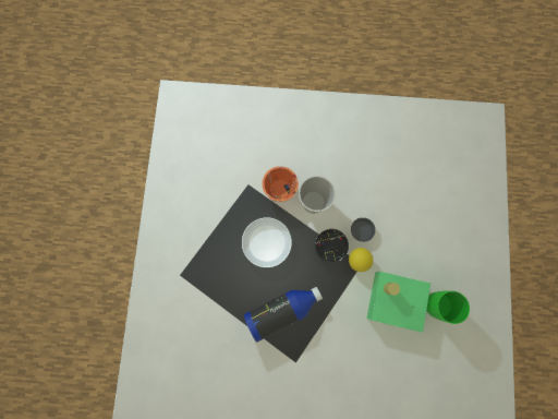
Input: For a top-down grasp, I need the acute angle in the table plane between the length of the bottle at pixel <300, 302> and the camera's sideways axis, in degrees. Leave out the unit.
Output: 26
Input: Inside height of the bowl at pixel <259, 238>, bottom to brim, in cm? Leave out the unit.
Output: 2.6
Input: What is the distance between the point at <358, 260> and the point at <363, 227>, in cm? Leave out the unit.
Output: 9.9
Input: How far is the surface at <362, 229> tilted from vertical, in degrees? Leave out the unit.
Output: 90
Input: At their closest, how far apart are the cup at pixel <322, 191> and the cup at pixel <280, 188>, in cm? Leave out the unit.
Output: 0.8
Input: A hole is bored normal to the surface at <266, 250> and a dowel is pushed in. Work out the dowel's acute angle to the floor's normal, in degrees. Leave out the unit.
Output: 0
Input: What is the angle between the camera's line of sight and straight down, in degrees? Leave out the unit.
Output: 11
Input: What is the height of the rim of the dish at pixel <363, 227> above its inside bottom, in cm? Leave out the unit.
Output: 1.7
